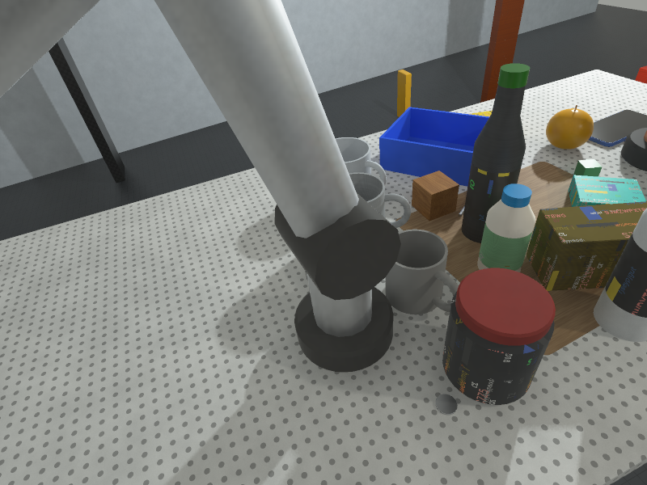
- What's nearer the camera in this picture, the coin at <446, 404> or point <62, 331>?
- the coin at <446, 404>
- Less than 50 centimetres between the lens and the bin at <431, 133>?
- no
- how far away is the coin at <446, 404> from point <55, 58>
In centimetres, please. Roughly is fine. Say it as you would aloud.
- two hundred fifty-seven centimetres
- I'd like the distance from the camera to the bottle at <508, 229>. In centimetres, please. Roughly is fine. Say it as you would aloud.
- forty-six centimetres
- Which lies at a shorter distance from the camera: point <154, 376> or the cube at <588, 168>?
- point <154, 376>
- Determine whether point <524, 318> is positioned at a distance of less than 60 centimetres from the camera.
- yes
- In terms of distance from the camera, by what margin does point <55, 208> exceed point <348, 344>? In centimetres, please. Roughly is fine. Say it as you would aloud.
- two hundred three centimetres
